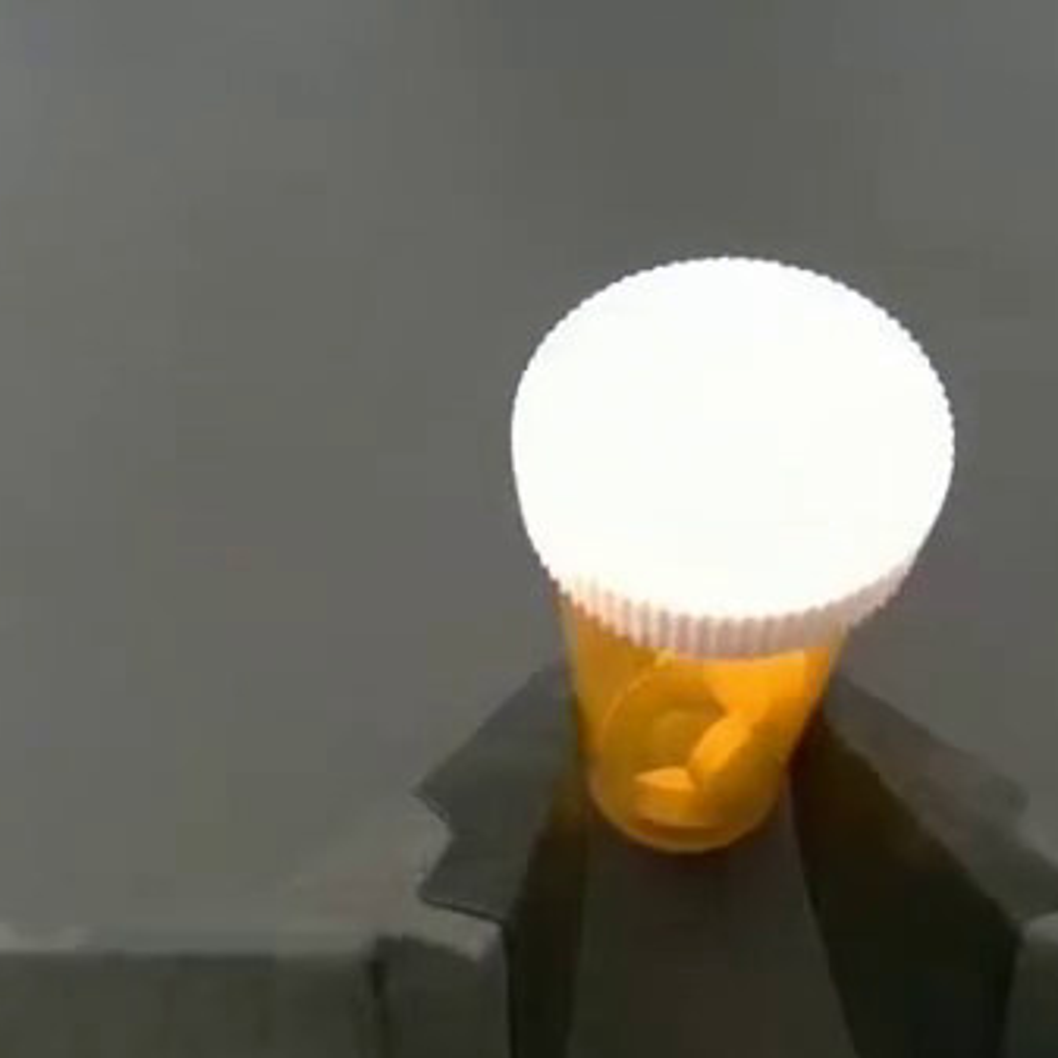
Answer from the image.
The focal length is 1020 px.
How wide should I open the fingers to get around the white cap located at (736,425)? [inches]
1.1 in

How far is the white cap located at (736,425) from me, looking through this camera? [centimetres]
6.5 cm

